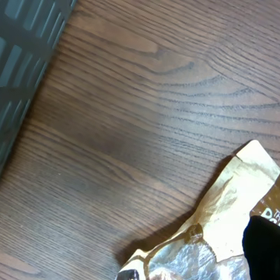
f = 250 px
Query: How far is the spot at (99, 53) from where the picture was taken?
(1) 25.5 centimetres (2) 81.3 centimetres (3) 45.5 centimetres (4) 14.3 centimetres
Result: 1
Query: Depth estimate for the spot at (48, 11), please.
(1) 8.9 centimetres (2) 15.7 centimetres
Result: 2
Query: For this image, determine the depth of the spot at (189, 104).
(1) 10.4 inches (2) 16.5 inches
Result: 1
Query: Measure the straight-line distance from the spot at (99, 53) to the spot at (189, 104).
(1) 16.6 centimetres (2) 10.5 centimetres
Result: 2
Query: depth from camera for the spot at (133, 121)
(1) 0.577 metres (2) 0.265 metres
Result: 2
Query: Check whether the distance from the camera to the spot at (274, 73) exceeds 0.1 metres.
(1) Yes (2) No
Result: 1
